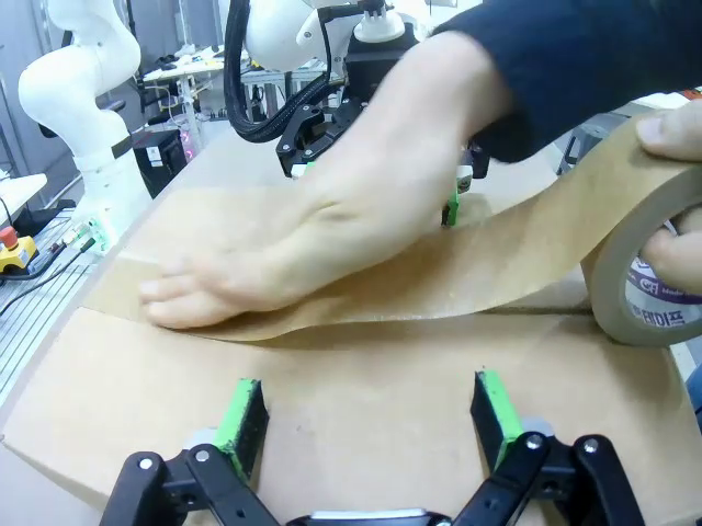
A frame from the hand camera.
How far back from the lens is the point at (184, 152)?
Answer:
approximately 2.051 m
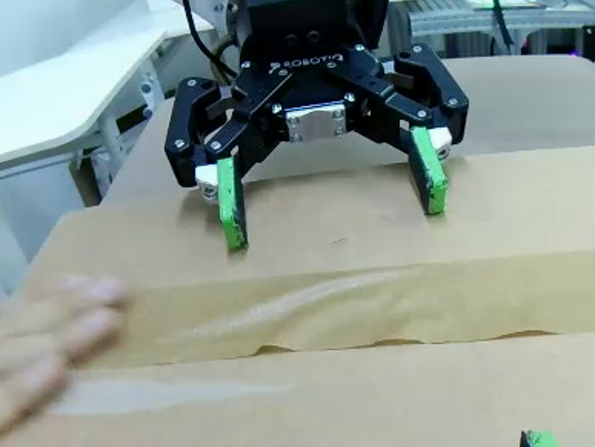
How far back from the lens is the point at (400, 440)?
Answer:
approximately 0.149 m
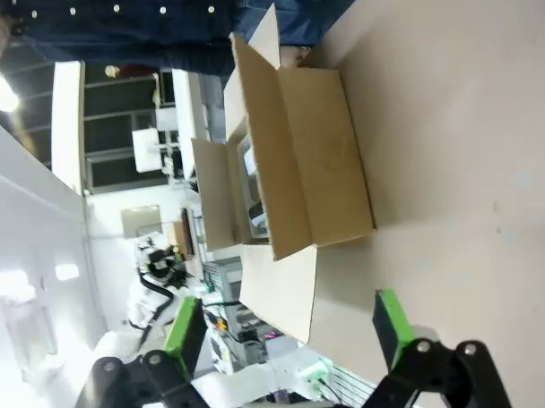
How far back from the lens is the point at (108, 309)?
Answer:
approximately 4.962 m
